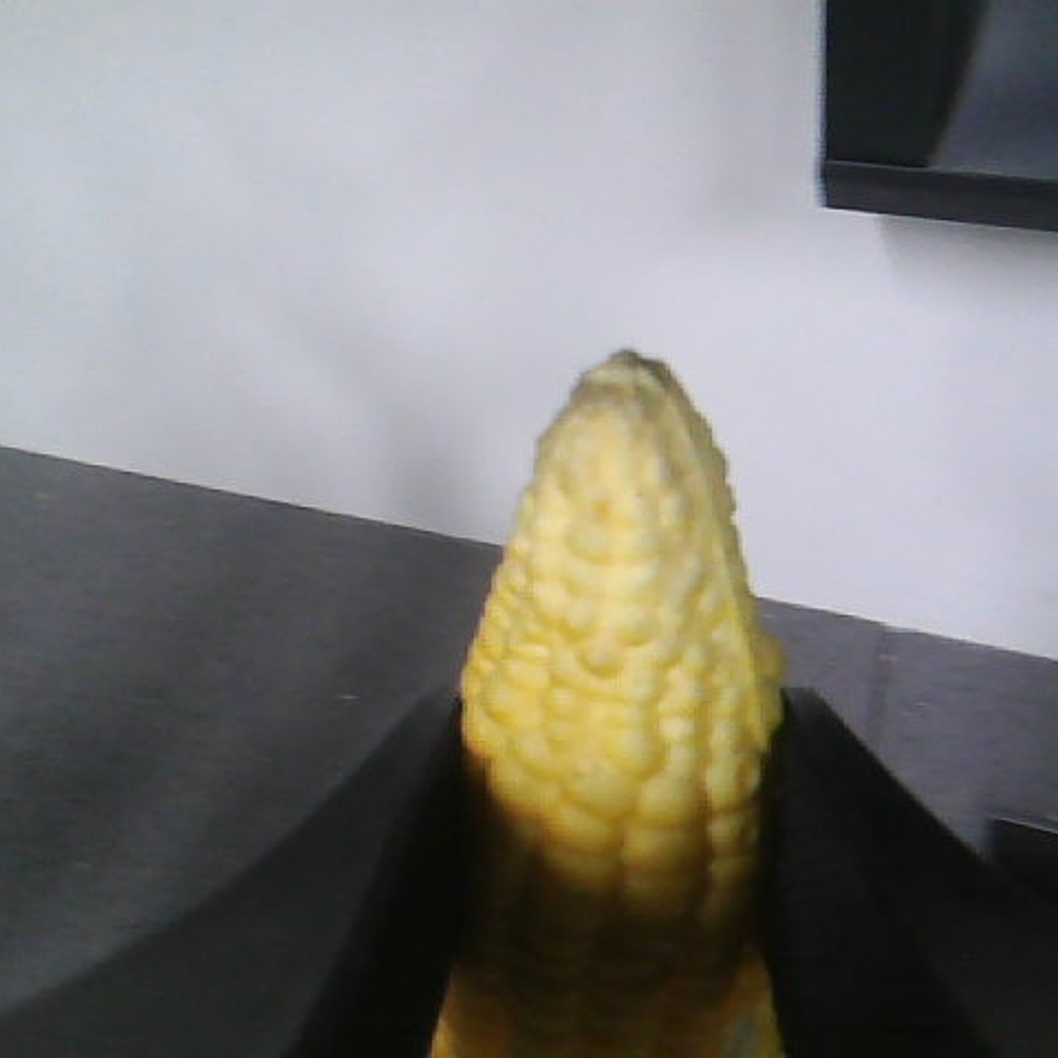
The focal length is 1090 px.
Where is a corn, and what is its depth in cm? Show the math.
Location: (620, 677)
Endpoints: (463, 704), (778, 708)
Span in pixels = sqrt((778 - 463)^2 + (708 - 704)^2) = 315 px
Physical span ≈ 3.0 cm
Depth = focal length * physical span / span in pixels = 1090 * 3.0 / 315 = 10.4 cm
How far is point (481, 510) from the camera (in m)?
0.688
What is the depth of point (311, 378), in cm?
64.9
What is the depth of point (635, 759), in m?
0.096
